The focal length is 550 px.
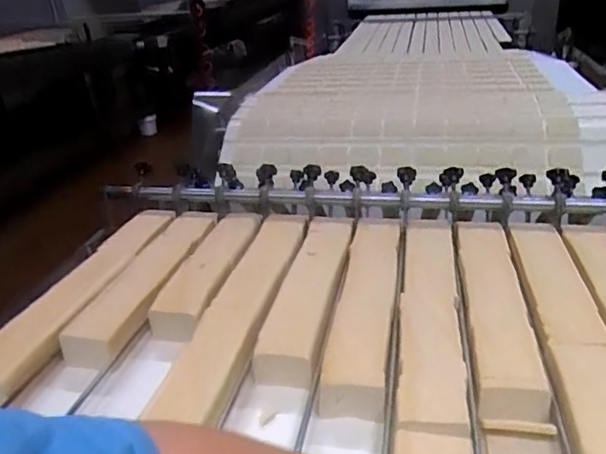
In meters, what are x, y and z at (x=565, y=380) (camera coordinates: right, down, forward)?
(0.310, 0.181, 0.655)

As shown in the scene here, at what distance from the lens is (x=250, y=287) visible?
0.84m

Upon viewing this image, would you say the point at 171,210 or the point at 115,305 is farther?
the point at 171,210

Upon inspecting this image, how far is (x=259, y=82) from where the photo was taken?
73.30 inches

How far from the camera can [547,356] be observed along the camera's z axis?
2.259ft

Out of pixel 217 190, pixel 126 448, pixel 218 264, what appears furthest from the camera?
pixel 217 190

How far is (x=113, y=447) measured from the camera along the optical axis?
29.6 centimetres

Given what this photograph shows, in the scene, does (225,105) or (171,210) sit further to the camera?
(225,105)

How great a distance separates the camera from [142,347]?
2.662 ft

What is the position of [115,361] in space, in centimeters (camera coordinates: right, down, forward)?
(-26.3, 18.9, 77.7)

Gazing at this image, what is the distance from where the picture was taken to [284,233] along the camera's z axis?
993 millimetres

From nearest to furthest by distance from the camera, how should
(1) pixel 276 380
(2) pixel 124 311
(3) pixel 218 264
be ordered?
(1) pixel 276 380 → (2) pixel 124 311 → (3) pixel 218 264

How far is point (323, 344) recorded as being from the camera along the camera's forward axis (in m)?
0.72

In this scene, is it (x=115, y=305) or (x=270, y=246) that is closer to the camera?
(x=115, y=305)

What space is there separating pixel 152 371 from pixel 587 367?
565 millimetres

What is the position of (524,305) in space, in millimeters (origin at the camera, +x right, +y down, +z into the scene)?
(309, 109, 772)

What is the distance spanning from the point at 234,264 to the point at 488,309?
15.88 inches

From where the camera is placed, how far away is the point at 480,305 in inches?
31.25

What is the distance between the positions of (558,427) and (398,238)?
0.42 metres

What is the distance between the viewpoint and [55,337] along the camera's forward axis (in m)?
0.78

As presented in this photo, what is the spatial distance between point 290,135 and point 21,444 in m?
1.36

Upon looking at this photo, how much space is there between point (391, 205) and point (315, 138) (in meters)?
0.52

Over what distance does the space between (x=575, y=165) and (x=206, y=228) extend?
0.96 meters
